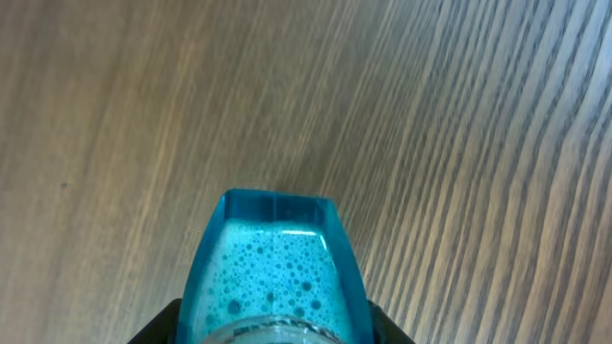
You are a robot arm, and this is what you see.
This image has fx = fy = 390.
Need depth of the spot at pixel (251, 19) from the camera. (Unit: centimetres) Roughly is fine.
The depth is 22 centimetres.

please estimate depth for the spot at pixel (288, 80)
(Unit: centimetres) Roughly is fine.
I'd say 21 centimetres.

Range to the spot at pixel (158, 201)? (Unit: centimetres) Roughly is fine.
Around 22 centimetres.

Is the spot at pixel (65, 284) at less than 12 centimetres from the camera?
no

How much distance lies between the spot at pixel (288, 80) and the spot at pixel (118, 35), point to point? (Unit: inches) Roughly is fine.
About 4 inches.

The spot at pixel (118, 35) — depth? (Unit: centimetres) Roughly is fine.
I'd estimate 23 centimetres.

